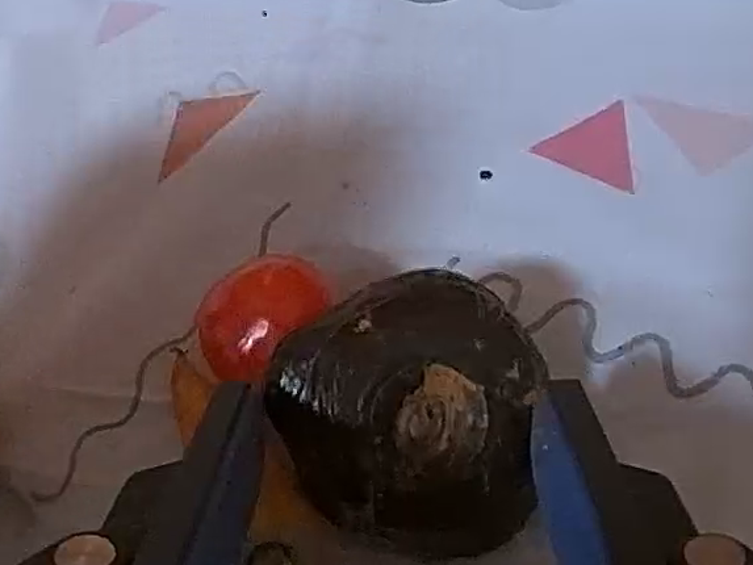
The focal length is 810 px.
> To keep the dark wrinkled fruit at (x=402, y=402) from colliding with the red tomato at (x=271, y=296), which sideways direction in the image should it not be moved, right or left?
left
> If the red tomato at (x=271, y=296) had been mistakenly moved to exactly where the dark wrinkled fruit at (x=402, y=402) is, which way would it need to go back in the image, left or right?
left
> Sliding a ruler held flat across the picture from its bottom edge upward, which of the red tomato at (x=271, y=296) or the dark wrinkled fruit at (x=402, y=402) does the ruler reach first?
the dark wrinkled fruit
